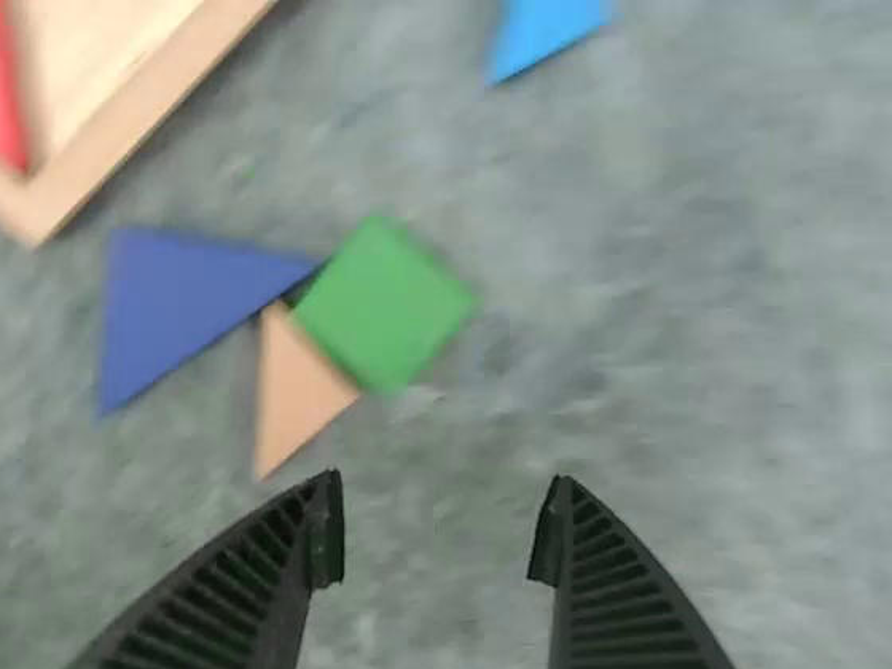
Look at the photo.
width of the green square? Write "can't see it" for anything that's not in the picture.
~3.9cm
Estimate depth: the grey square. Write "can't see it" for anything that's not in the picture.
can't see it
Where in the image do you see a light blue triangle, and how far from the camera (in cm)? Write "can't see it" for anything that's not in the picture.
(x=543, y=32), 18.1cm
